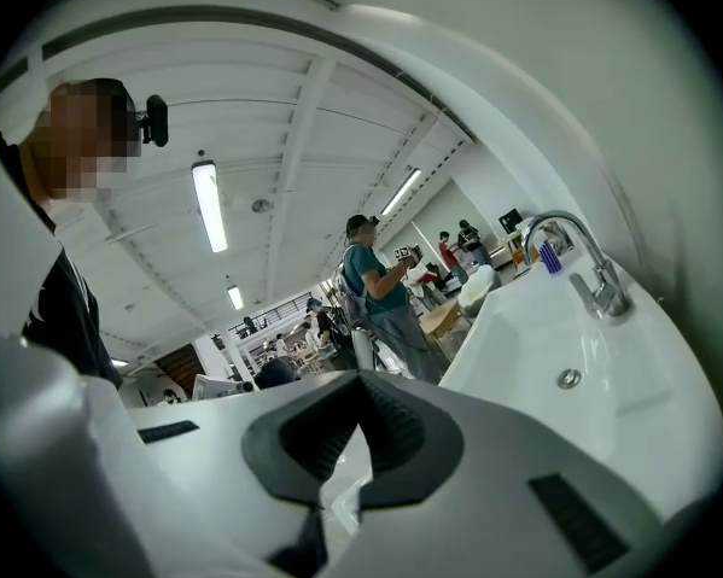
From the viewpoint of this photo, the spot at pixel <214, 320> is 400.5 centimetres away.
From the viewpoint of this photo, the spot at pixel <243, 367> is 421.7 centimetres away.
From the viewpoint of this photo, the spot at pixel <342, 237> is 456.7 centimetres away.
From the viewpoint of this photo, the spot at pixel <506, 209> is 319.2 centimetres away.
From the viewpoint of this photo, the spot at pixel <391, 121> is 203.7 centimetres away.
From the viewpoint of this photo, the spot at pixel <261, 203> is 174.3 centimetres away.
